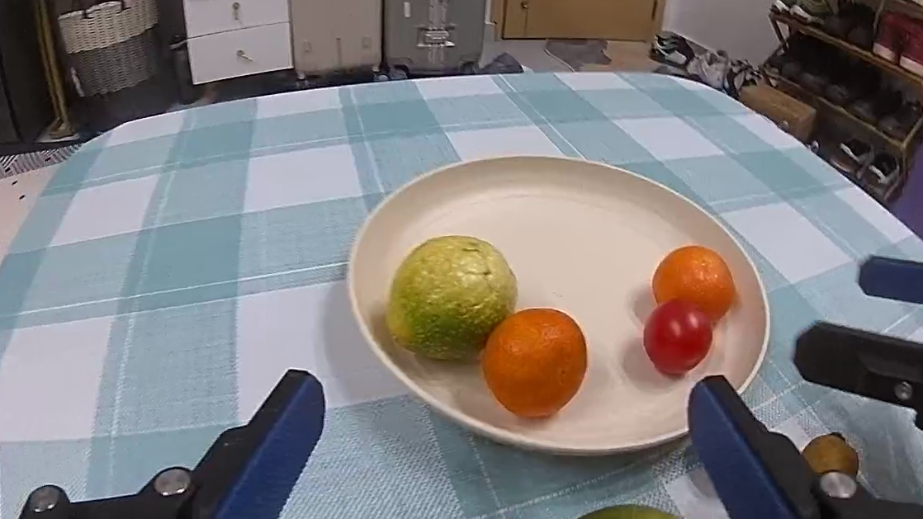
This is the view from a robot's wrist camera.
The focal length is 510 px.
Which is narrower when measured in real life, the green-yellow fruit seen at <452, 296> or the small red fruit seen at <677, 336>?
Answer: The small red fruit.
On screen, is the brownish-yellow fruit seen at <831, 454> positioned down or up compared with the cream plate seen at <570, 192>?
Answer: Down.
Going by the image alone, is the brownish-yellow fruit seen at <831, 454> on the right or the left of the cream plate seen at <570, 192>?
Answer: Right.
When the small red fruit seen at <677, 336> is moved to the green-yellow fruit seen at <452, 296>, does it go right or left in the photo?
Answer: Left.
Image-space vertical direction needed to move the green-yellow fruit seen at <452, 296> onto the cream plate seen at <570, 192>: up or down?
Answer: Up.
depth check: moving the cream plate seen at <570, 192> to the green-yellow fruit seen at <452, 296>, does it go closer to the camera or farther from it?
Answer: Closer.
